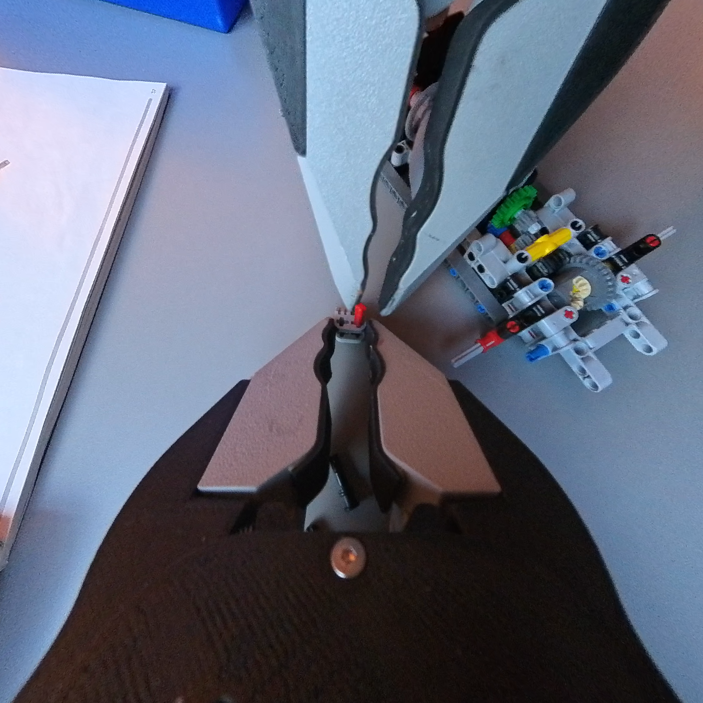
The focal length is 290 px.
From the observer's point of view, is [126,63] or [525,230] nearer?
[525,230]

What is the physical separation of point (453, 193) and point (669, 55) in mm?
264

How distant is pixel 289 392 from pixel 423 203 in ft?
0.246

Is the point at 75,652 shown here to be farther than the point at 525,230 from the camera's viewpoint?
No

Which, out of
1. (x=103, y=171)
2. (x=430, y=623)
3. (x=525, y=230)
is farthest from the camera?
(x=103, y=171)

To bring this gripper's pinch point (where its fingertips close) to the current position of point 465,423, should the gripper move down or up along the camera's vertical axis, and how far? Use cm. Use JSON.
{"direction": "down", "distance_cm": 3.4}

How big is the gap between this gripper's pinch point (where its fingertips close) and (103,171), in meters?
0.170

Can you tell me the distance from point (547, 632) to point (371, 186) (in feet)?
0.338

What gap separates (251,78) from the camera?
0.194 m

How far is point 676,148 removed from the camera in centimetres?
18.2

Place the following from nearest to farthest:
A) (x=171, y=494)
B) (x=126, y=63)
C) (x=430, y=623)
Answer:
(x=430, y=623)
(x=171, y=494)
(x=126, y=63)

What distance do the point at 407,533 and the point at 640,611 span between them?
0.502ft

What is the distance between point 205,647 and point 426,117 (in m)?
0.187

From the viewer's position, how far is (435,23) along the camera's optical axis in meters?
0.108

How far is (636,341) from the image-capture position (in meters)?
0.139

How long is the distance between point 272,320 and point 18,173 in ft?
0.572

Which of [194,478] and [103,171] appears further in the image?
[103,171]

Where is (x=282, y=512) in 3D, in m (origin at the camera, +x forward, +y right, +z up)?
(0.059, -0.014, -0.032)

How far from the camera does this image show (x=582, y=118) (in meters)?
0.188

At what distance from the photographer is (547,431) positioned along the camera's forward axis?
0.466ft

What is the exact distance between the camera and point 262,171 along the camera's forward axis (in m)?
0.177

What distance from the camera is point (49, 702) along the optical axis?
0.038 m

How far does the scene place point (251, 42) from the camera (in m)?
0.202

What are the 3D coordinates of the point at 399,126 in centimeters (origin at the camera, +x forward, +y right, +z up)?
(7.8, 1.3, 5.9)

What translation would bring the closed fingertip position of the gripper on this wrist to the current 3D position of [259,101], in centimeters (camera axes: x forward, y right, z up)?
(3.7, -5.9, 14.6)

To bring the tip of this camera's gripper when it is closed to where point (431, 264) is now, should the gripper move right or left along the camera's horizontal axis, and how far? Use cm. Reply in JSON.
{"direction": "right", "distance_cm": 3.0}

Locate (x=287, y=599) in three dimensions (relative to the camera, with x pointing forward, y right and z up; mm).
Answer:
(45, -10, -38)
